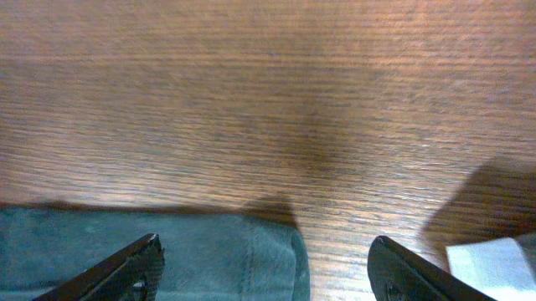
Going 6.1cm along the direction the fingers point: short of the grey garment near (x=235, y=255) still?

No.

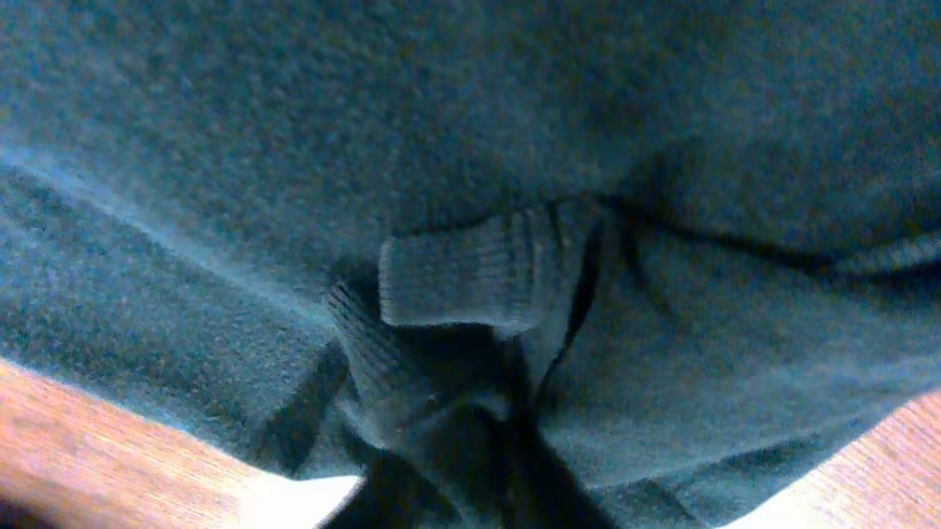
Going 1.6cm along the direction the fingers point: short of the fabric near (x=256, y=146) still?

Yes.

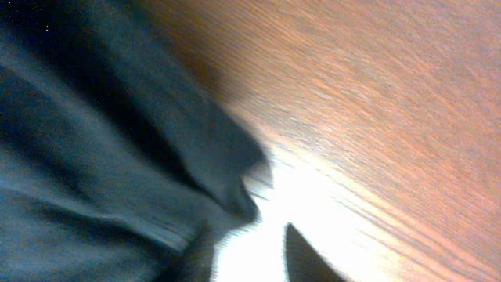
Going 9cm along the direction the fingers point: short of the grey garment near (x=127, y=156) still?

No.

